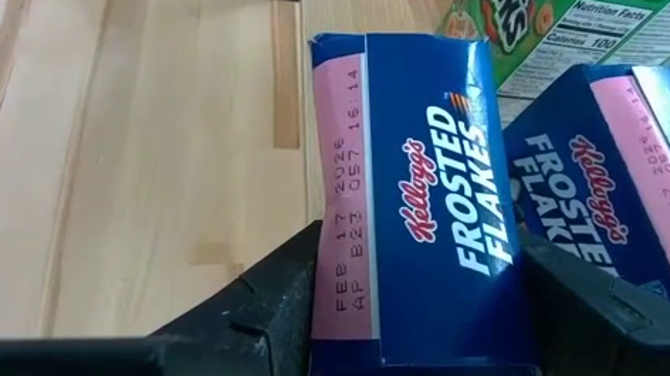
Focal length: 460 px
<question>Find the depth of the surface at (297, 33). Answer in centimeters. No need to be exact. Digits only.</question>
<answer>44</answer>
<question>What's the distance to the surface at (173, 190) from the camera position, in centimeters? No need to be exact. Digits only.</question>
<answer>36</answer>
<question>quick check: the surface at (366, 97) or the surface at (280, 300) closer to cam?</question>
<answer>surface at (280, 300)</answer>
<question>Tell me the distance from the camera to the surface at (471, 253). Answer in centimeters. No need to be exact. Digits only.</question>
<answer>8</answer>
